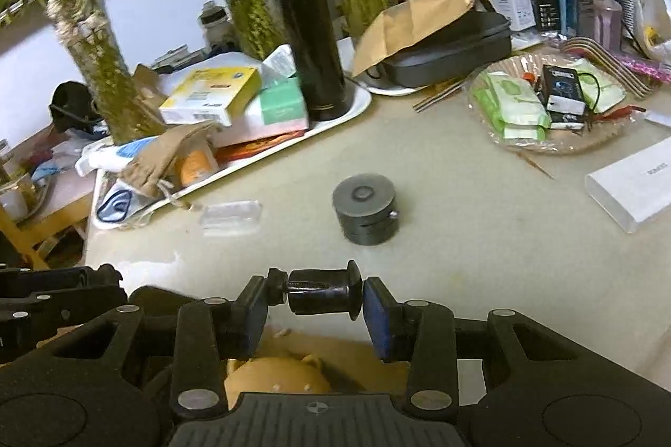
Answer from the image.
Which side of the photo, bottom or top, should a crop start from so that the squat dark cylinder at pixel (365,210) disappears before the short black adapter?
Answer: Top
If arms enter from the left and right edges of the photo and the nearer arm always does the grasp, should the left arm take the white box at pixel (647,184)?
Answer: No
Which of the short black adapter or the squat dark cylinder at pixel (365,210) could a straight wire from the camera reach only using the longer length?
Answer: The squat dark cylinder
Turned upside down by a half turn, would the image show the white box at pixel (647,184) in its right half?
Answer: No
